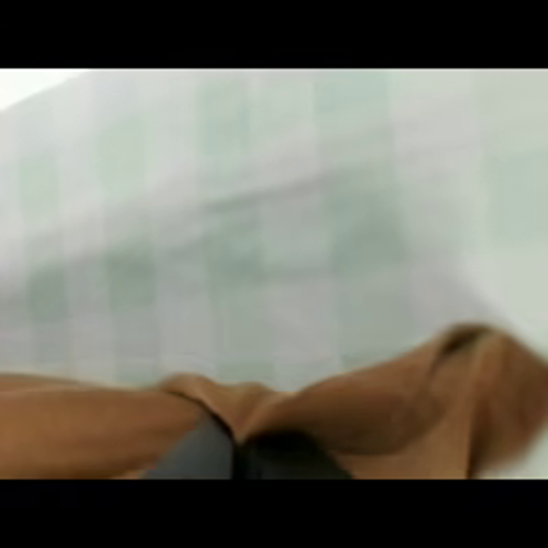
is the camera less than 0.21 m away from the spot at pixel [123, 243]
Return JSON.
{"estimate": false}

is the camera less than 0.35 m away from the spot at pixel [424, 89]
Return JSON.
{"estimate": true}

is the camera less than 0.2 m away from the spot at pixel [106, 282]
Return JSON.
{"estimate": false}

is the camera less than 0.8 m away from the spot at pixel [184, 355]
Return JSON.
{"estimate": true}

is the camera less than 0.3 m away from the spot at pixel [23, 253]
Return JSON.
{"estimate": false}

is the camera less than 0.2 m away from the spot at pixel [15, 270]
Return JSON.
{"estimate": false}

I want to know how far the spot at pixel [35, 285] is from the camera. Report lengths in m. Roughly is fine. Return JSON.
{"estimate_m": 0.42}

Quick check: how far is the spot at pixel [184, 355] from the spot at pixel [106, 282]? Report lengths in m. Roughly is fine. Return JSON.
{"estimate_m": 0.08}

